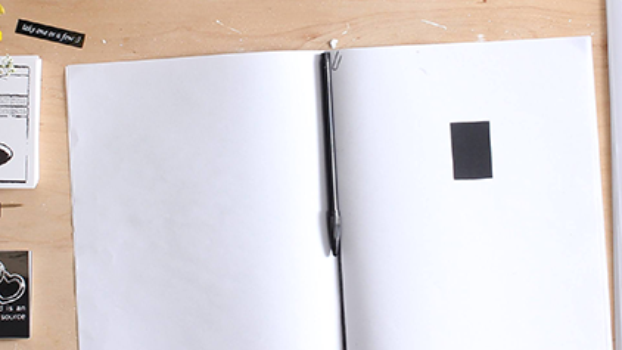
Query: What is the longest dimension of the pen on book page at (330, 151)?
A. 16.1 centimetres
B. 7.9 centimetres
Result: A
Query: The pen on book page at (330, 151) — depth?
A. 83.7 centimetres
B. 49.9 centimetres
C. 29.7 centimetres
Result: A
